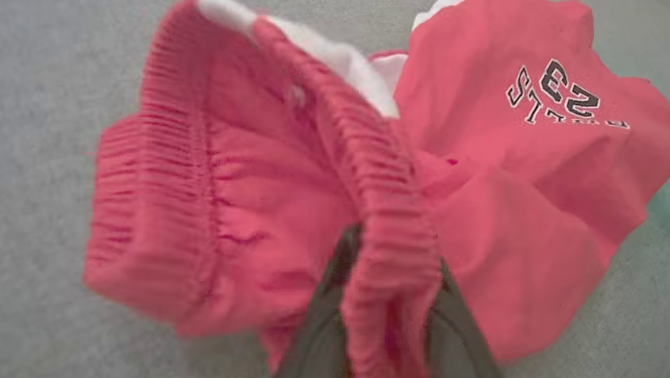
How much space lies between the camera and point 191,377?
0.110 m

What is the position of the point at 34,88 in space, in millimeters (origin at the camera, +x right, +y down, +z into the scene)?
(-106, -36, 151)

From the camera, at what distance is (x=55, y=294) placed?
0.374ft

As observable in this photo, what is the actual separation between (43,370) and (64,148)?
0.231 feet

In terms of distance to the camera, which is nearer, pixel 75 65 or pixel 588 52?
pixel 75 65

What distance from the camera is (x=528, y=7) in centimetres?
20.6

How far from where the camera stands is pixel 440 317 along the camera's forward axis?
0.071 metres

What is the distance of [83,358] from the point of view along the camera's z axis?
0.352 feet

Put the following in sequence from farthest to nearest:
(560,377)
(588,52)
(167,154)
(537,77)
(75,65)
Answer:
(588,52), (537,77), (75,65), (560,377), (167,154)

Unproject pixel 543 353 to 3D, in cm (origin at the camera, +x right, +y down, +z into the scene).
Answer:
(8.1, 6.4, 14.2)

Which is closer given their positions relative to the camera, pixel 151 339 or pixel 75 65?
pixel 151 339

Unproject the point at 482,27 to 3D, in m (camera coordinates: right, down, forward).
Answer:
(0.067, -0.073, 0.172)

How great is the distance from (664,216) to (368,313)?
0.227 m

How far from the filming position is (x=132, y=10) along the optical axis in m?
0.187

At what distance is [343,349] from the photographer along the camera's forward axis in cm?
7.0

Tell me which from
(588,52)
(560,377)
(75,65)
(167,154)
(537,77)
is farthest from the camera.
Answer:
(588,52)

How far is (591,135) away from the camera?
0.148 metres

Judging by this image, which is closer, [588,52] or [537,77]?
[537,77]

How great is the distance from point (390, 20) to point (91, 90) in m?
0.154

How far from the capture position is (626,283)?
172mm

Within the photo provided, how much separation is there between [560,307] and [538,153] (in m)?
0.058

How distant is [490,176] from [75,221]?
125 mm
